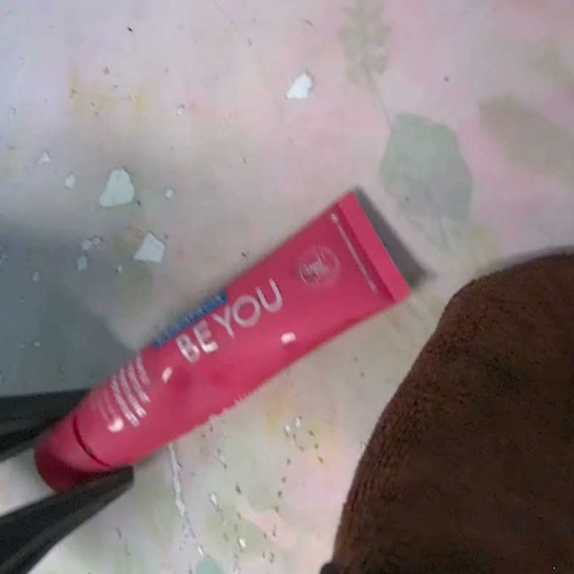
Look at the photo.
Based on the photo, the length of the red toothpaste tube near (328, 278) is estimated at 154 mm.
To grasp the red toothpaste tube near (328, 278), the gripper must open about 35 mm.
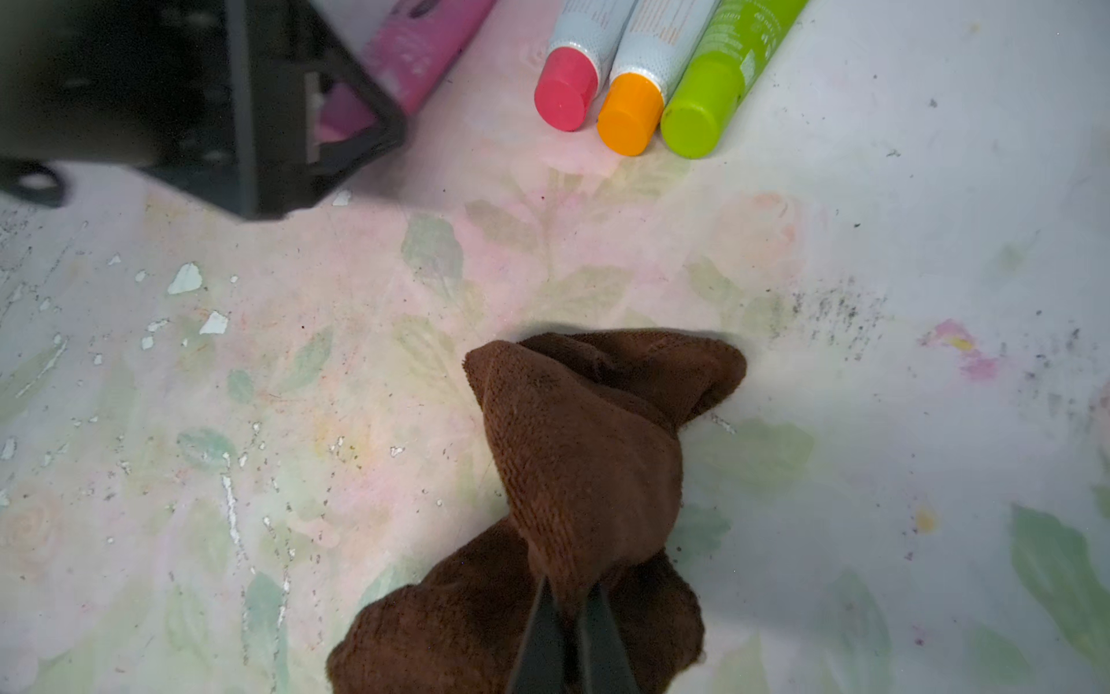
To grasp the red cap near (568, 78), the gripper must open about 27 mm.
